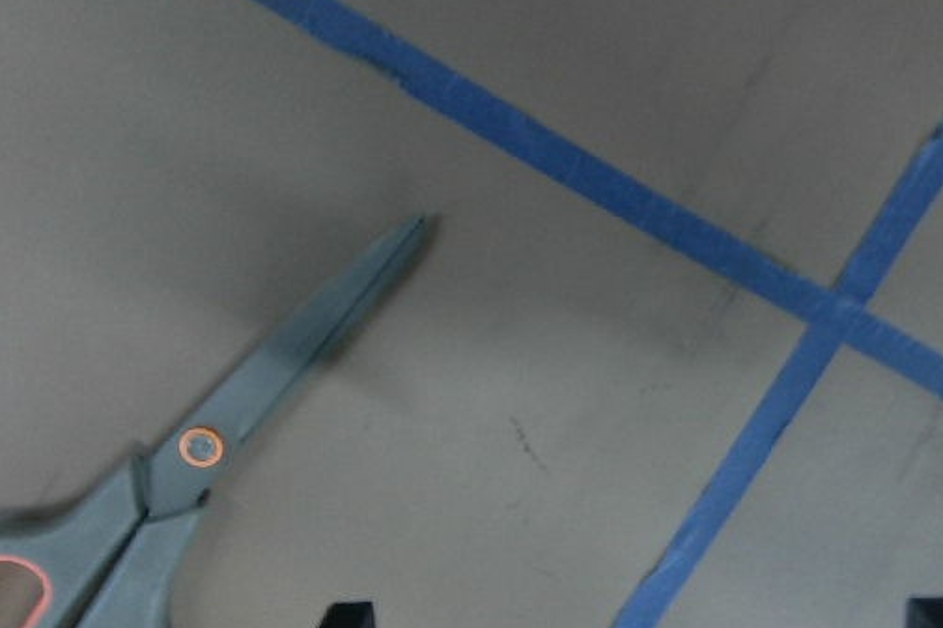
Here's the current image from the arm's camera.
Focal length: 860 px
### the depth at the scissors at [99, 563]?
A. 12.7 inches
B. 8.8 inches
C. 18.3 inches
B

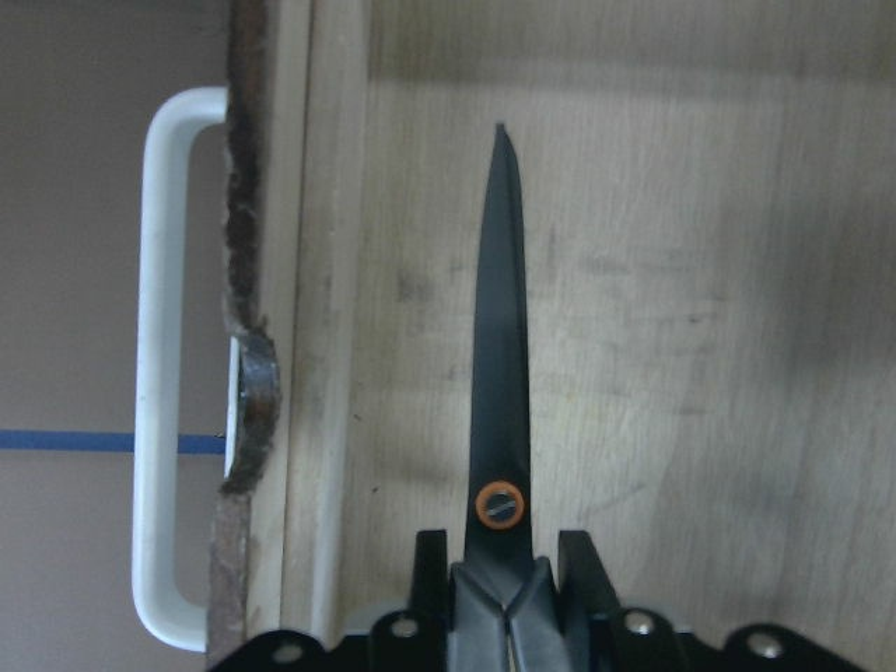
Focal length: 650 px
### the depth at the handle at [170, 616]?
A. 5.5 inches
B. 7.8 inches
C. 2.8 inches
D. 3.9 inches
B

